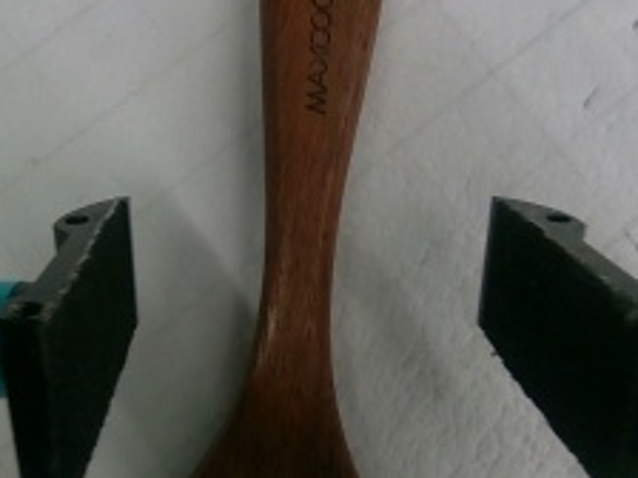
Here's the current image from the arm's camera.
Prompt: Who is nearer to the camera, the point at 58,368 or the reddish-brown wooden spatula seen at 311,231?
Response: the point at 58,368

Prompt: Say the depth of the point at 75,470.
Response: 7.0 cm

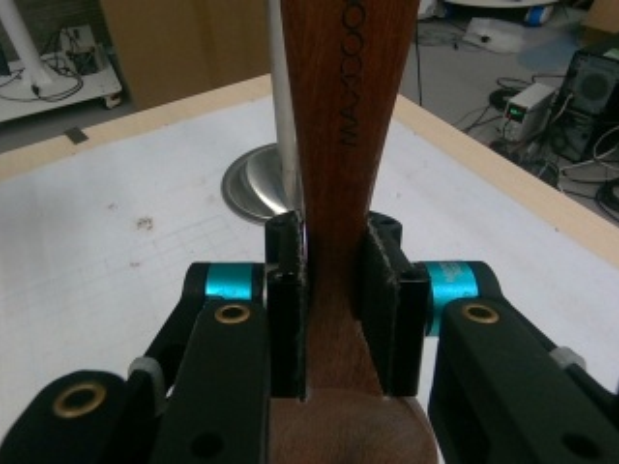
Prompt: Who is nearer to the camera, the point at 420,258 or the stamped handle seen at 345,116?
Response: the stamped handle seen at 345,116

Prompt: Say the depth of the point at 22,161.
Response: 53.2 cm

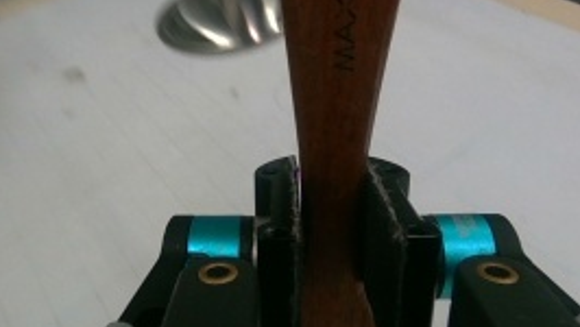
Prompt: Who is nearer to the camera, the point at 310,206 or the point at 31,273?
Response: the point at 310,206

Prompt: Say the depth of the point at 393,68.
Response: 38.1 cm

